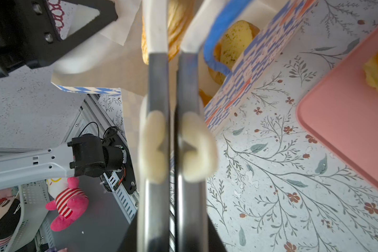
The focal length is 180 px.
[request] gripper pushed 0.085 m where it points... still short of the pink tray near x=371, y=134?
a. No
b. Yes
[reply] b
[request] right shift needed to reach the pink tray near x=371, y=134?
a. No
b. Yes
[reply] b
